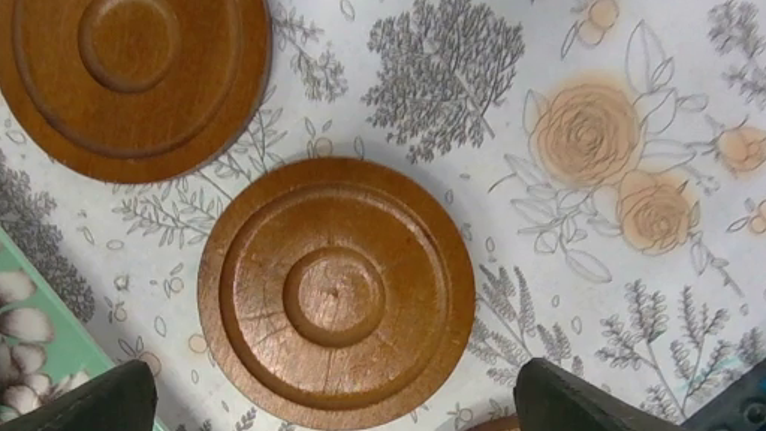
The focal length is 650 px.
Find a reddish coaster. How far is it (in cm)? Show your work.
Location: (334, 265)
Endpoints: (199, 293), (473, 293)
Size in the image = 473 - 199 = 274 px
True size ≈ 10.8 cm
Depth = focal length · true size / size in the image = 650 · 10.8 / 274 = 25.6 cm
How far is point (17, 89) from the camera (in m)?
0.251
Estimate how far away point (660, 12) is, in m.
0.234
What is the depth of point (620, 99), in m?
0.241
